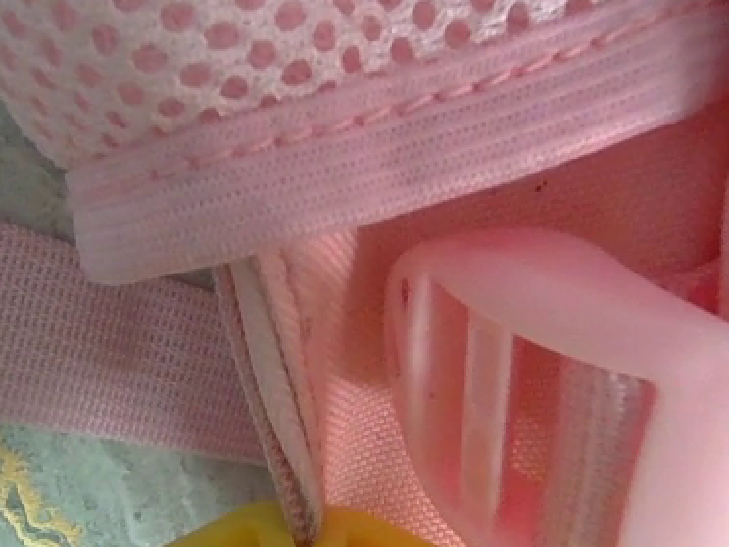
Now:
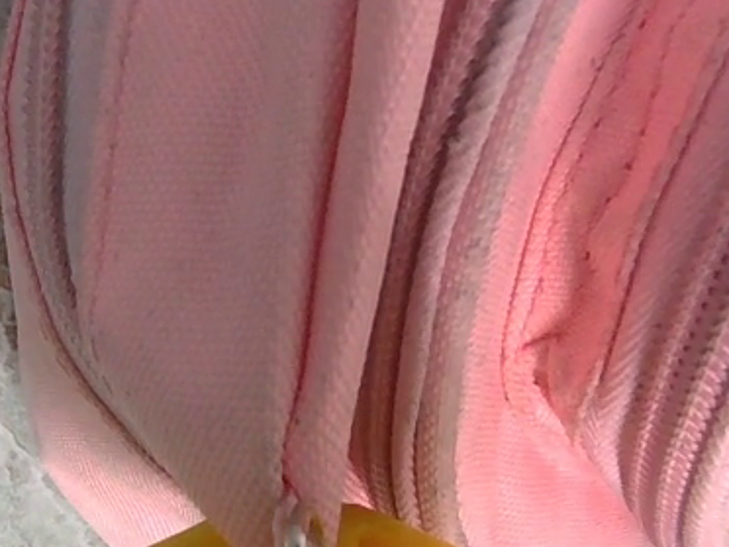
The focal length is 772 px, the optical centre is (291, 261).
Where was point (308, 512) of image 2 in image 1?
on the gripper
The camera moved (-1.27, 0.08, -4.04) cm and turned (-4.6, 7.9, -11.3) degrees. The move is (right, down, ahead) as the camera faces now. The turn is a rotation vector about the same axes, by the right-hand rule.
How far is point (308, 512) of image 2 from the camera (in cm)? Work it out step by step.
Same point in image 1: it moves with the camera, so can't triangulate
Depth ≈ 6.8 cm
